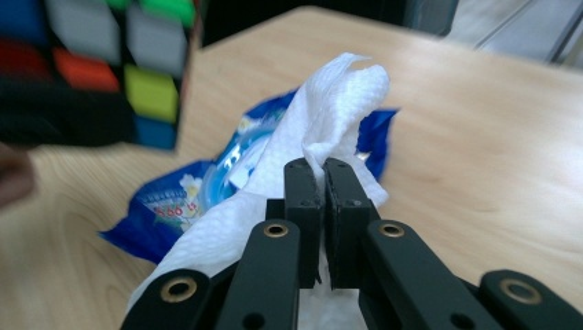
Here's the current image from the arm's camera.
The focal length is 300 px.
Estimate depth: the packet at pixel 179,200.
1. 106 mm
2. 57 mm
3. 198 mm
3
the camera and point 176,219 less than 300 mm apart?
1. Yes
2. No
1
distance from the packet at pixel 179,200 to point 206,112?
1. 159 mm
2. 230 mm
1
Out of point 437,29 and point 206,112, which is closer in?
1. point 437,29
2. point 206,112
2
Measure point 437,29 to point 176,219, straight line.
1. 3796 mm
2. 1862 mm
2
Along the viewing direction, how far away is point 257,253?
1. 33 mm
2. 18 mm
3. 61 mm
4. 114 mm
3
